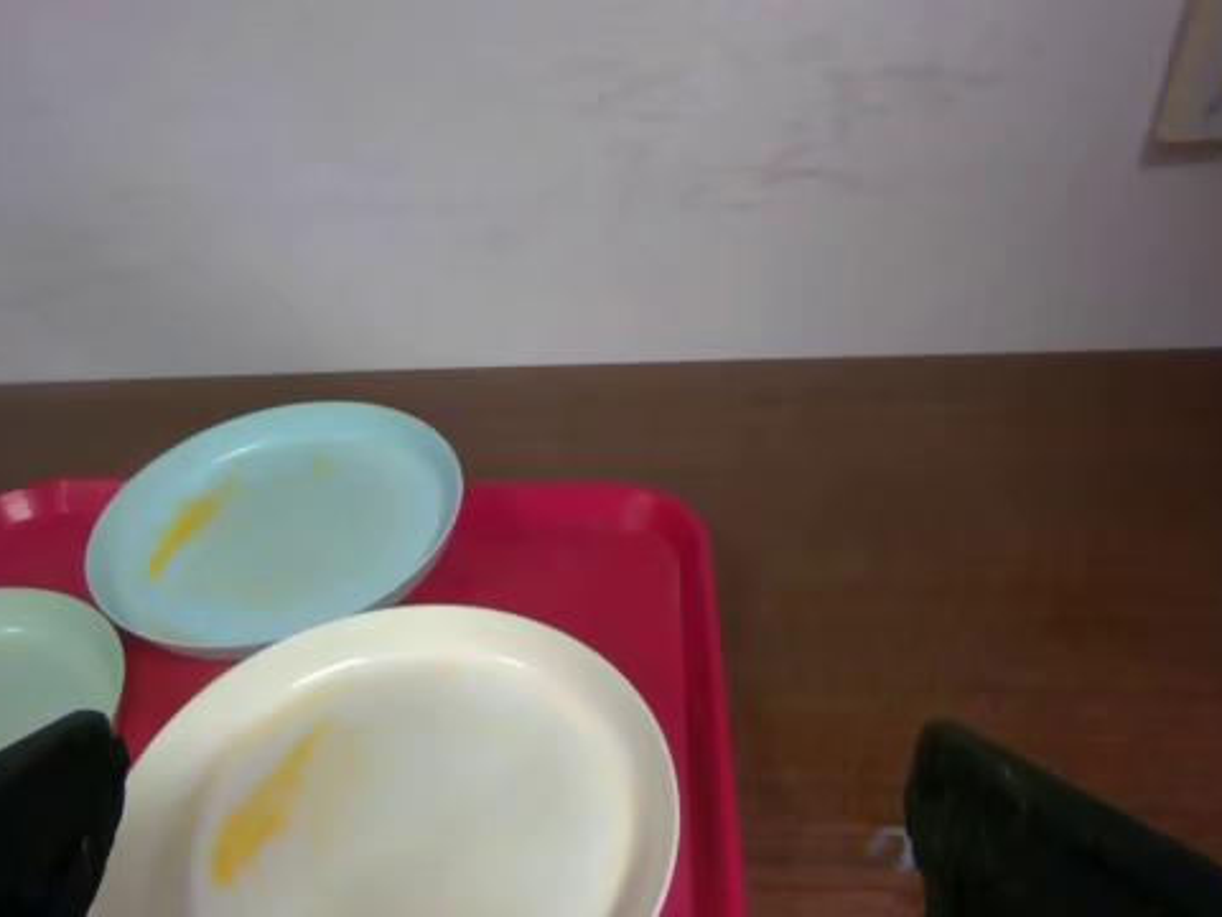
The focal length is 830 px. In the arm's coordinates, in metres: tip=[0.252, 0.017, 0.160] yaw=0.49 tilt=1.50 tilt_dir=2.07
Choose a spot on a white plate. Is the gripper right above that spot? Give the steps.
White plate: at (411, 767)
Where the gripper would land: below the picture
Gap right in the picture ≈ -0.050 m
Gap up in the picture ≈ 0.142 m
Picture right, in the arm's axes = (cos(yaw), sin(yaw)) = (cos(0.49), sin(0.49)) = (0.882, 0.471)
Picture up, in the arm's axes = (-sin(yaw), cos(yaw)) = (-0.471, 0.882)
Move = gap right × picture right + gap up × picture up = -0.050 × (0.882, 0.471) + 0.142 × (-0.471, 0.882) = (-0.111, 0.102) m
New position = tip + move = (0.252, 0.017) + (-0.111, 0.102) = (0.141, 0.119) m
Distance to move = √((-0.111)² + 0.102²) = 0.151 m
Lined up (within 0.02 m)? 0.151 ≥ 0.02, so no
